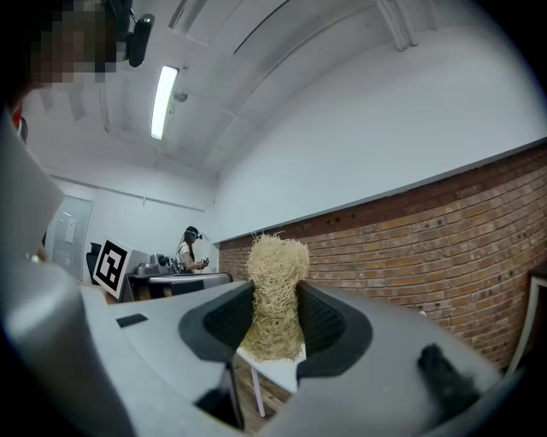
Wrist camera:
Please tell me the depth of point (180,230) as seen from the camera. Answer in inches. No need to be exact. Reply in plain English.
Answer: Point (180,230) sits 87in from the camera.
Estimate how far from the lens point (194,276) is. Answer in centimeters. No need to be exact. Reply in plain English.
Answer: Point (194,276) is at a depth of 14cm.
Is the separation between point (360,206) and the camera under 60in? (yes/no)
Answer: Yes.
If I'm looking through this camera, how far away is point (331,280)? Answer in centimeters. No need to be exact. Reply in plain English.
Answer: Point (331,280) lies at roughly 88cm from the camera.
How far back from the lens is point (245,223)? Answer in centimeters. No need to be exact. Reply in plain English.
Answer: Along the camera's viewing axis, point (245,223) is 163cm out.
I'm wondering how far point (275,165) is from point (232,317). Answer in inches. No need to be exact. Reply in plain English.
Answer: As the crow flies, point (232,317) to point (275,165) is 59in.
